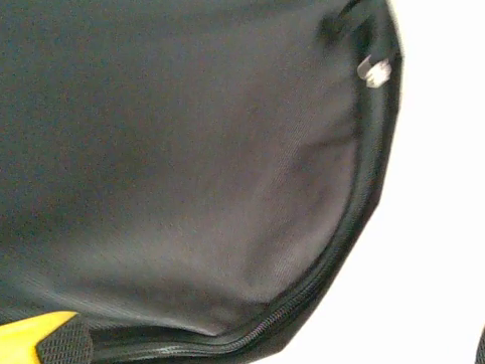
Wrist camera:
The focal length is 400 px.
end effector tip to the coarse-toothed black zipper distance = 0.192 m
